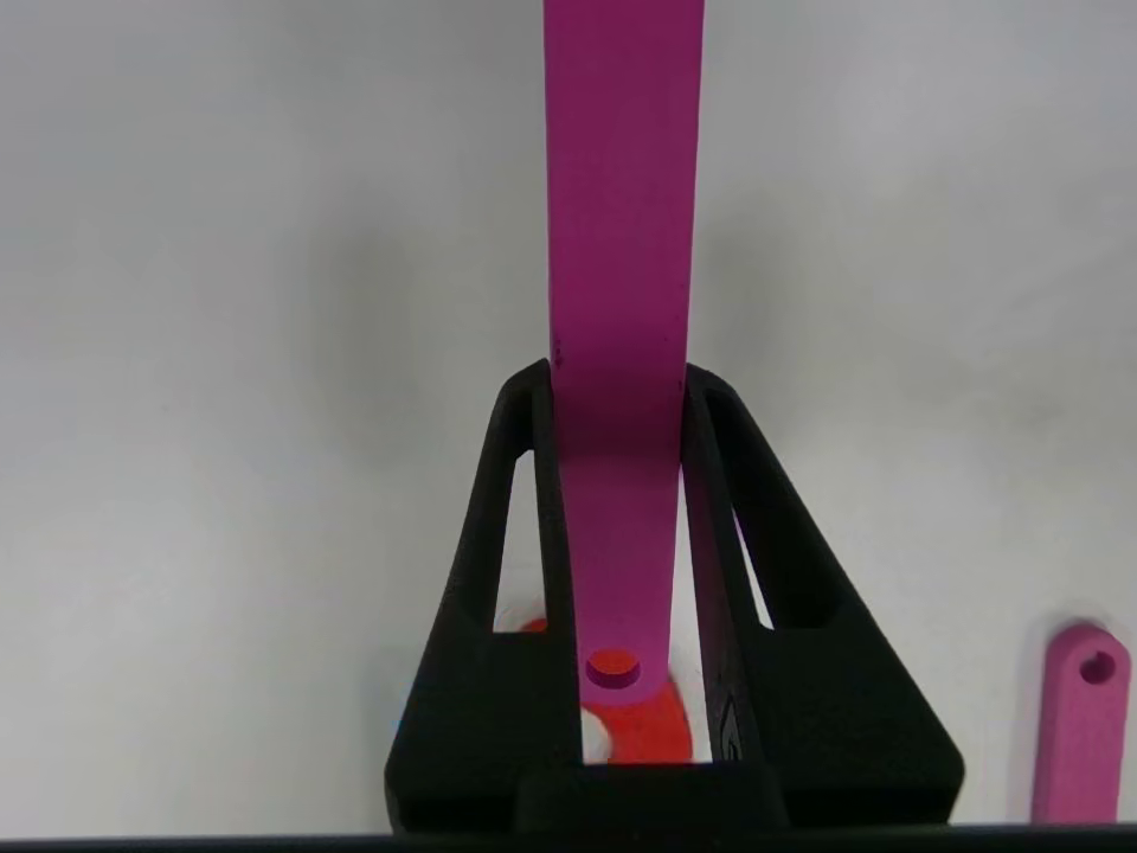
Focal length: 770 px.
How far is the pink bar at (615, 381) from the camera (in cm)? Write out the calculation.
Physical span ≈ 2.0 cm
Edges: (551, 381), (683, 381)
Apparent span = 683 - 551 = 132 px
Distance = focal length * physical span / apparent span = 770 * 2.0 / 132 = 11.7 cm
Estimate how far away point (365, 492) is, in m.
0.19
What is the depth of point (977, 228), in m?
0.18
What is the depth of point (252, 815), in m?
0.20
